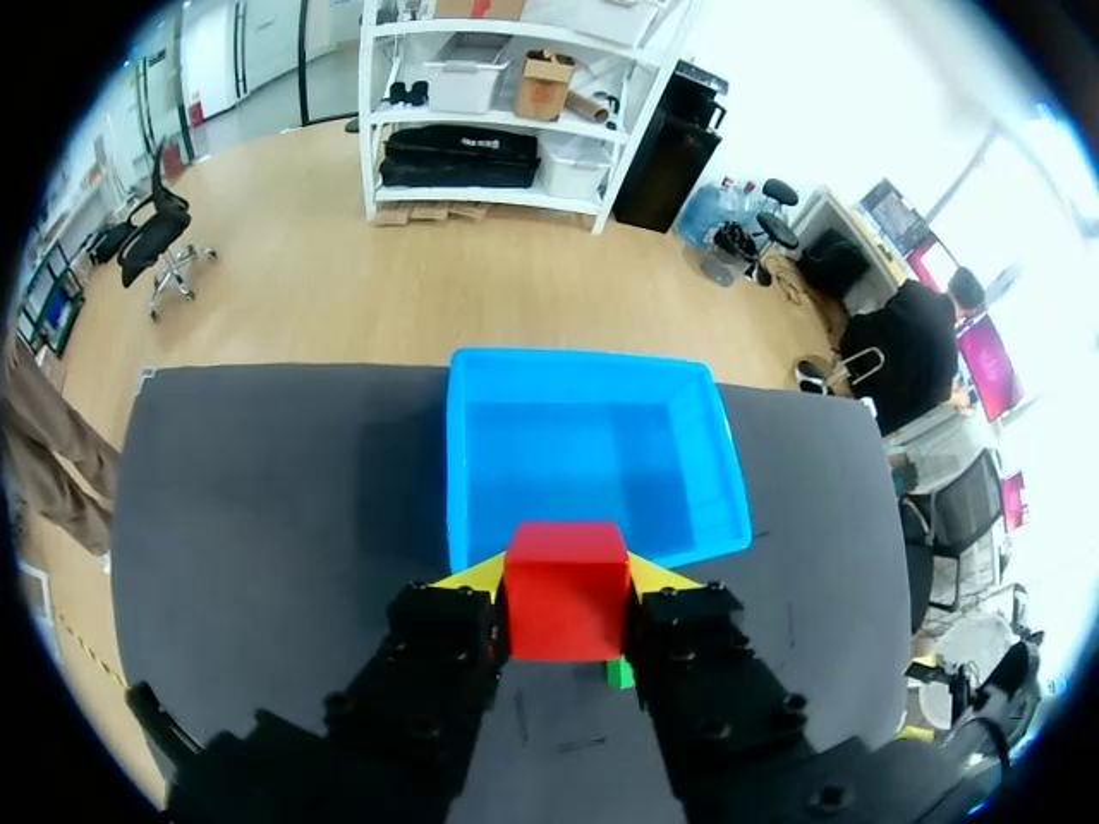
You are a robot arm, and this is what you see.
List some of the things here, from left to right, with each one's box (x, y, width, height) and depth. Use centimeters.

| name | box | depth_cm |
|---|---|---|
| white metal shelf | [374, 180, 229, 36] | 139.6 |
| black case | [379, 125, 160, 62] | 117.1 |
| blue plastic bin | [446, 348, 306, 224] | 33.9 |
| white storage box | [537, 134, 74, 65] | 128.0 |
| green block | [606, 659, 29, 31] | 22.4 |
| blue water bottle | [675, 177, 62, 72] | 155.4 |
| black office chair | [747, 179, 51, 108] | 155.6 |

